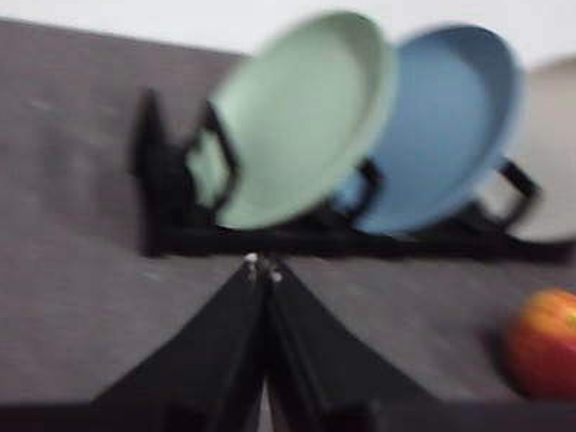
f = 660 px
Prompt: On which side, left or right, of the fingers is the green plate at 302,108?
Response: It's right for the green plate at 302,108.

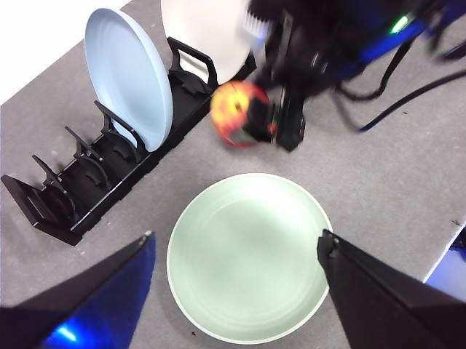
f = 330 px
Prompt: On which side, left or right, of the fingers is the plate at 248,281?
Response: It's right for the plate at 248,281.

